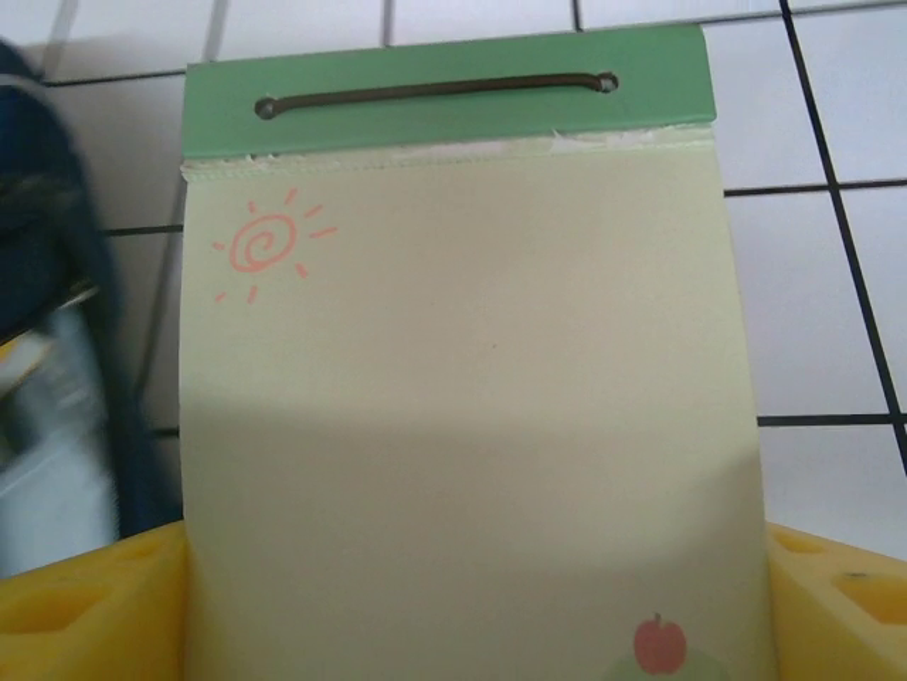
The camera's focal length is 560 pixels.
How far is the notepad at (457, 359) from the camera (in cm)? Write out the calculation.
Real size: about 8.1 cm
Edges: (180, 368), (745, 351)
Apparent size = sqrt((745 - 180)^2 + (368 - 351)^2) = 565 px
Distance = focal length * real size / apparent size = 560 * 8.1 / 565 = 8.0 cm
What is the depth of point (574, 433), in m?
0.076
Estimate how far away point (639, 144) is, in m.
0.085
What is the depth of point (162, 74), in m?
0.310
